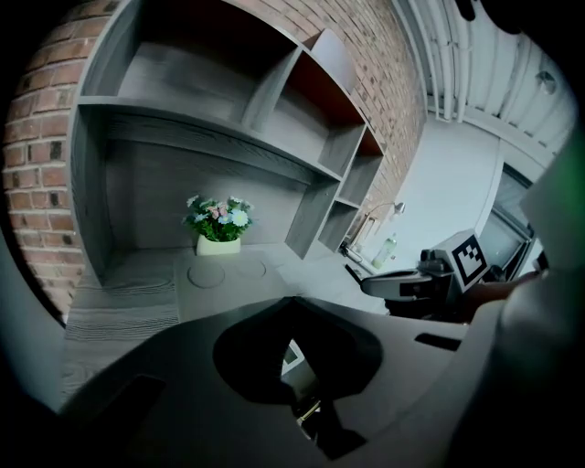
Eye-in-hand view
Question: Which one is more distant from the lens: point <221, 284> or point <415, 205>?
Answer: Point <415, 205>

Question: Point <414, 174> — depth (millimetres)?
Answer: 1373 mm

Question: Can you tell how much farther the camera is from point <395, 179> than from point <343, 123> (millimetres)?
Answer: 798 mm

